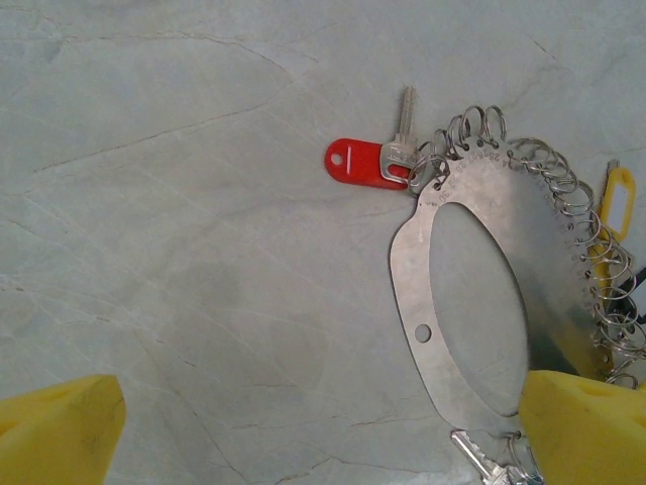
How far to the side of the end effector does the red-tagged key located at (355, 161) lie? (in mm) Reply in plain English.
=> My estimate is 18 millimeters right.
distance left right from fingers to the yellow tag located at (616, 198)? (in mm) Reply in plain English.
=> It comes to 182 millimeters right.
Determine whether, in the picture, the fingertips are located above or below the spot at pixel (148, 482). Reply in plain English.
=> In the picture, the fingertips are above the spot at pixel (148, 482).
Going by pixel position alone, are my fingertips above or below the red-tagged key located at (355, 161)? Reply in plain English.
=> The fingertips appear below the red-tagged key located at (355, 161) in the frame.
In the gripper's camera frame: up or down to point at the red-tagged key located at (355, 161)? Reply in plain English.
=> Looks like up.
